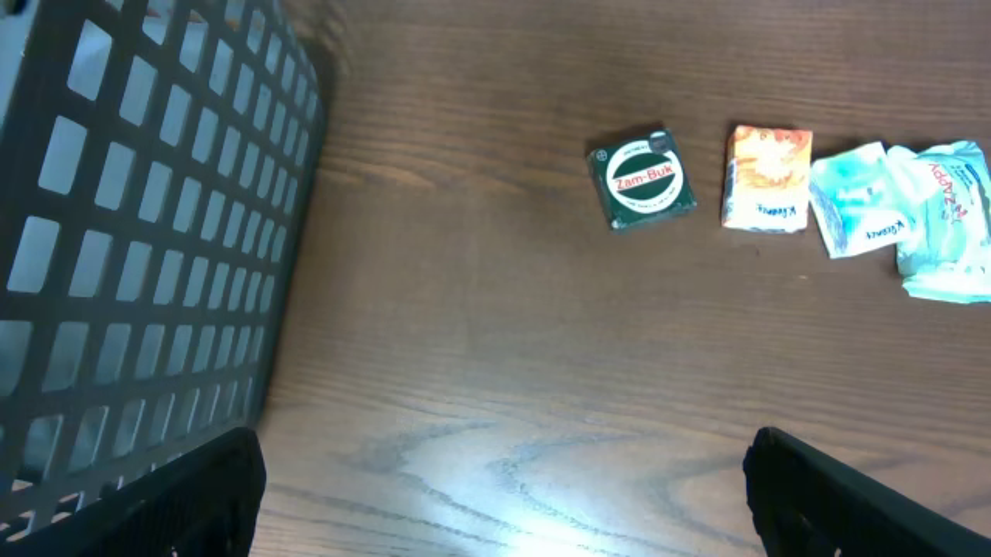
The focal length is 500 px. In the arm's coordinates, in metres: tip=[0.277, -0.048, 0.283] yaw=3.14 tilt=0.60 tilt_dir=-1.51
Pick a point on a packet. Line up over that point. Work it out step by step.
Packet: at (765, 203)
Where the gripper would land: (514, 380)
Offset right in the image ~ 0.182 m
Offset up in the image ~ 0.128 m
Image right, in the arm's axes = (cos(yaw), sin(yaw)) = (cos(3.14), sin(3.14)) = (-1.000, 0.002)
Image up, in the arm's axes = (-sin(yaw), cos(yaw)) = (-0.002, -1.000)
Move = offset right * image right + offset up * image up = 0.182 * (-1.000, 0.002) + 0.128 * (-0.002, -1.000) = (-0.182, -0.128) m
Goal = tip + move = (0.277, -0.048) + (-0.182, -0.128) = (0.095, -0.176) m
Distance to move = sqrt((-0.182)**2 + (-0.128)**2) = 0.223 m
Lined up to begin with (within 0.02 m)? 0.223 >= 0.02, so no
